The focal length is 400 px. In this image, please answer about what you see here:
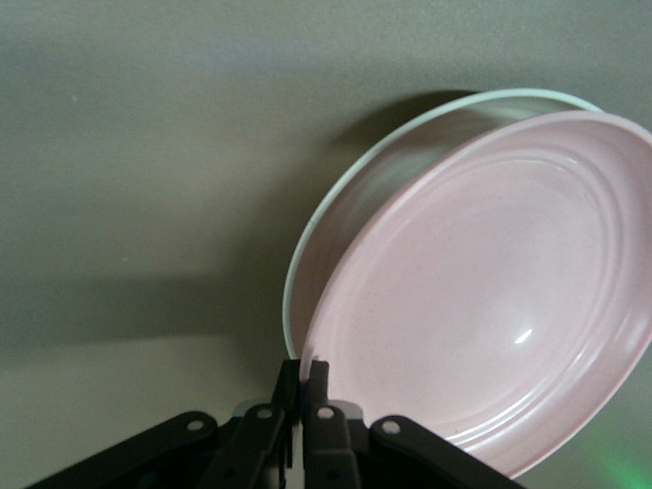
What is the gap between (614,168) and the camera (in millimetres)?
156

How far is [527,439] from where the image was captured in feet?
0.693

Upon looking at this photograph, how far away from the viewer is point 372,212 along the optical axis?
16.9 cm

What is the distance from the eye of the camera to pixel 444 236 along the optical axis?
0.161 m

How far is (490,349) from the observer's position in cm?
19.5

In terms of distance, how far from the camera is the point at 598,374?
0.205m

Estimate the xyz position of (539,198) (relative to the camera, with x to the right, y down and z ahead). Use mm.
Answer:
(87, -21, 163)

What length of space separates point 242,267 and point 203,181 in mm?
45

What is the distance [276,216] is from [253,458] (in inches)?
4.33

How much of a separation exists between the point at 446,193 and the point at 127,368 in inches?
6.99

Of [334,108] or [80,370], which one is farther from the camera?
[80,370]

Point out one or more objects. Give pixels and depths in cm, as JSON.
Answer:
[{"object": "beige plate", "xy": [337, 219], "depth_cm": 17.9}, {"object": "pink plate", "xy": [490, 296], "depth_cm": 18.2}]

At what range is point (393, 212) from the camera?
135 millimetres

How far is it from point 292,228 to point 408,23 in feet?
0.323

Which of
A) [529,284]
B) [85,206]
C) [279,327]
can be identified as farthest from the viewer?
[279,327]

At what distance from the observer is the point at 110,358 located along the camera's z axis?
0.197m

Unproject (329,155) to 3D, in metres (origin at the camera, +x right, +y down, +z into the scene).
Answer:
(0.000, -0.041, 0.174)

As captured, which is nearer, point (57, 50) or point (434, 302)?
point (57, 50)
